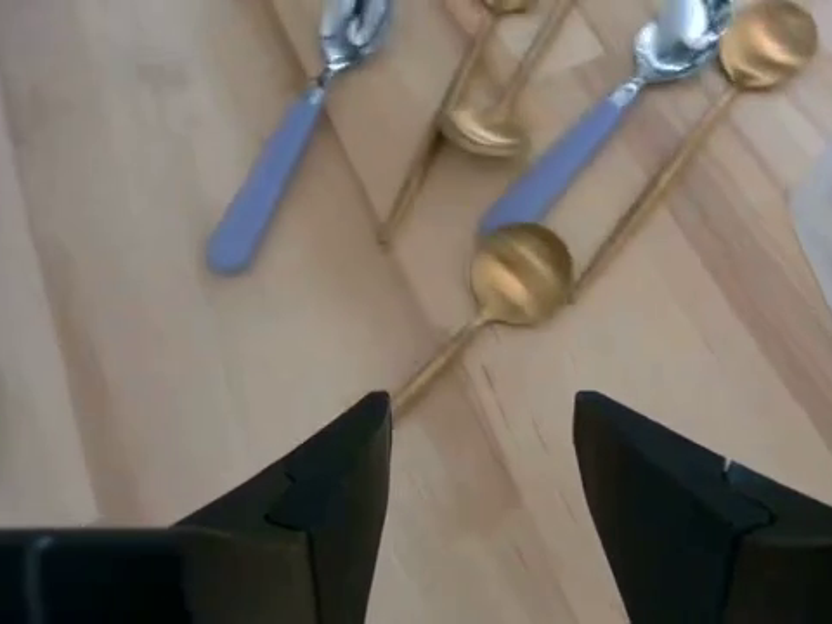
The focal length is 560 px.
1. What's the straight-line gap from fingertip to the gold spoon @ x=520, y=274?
About 0.109 m.
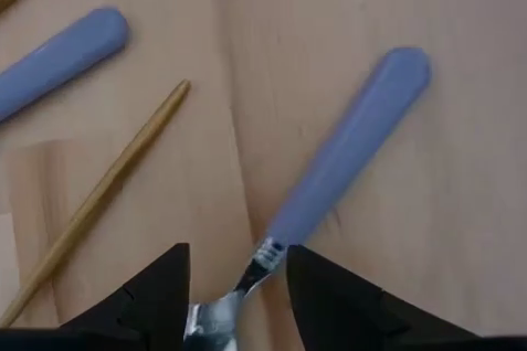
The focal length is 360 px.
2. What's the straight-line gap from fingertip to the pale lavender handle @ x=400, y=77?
About 0.090 m.
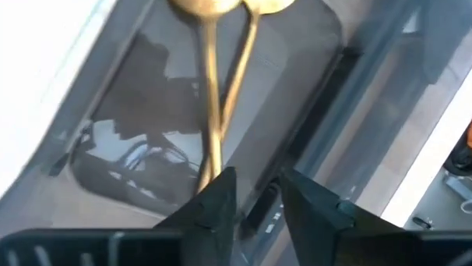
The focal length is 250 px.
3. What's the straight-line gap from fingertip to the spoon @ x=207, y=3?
About 0.097 m.
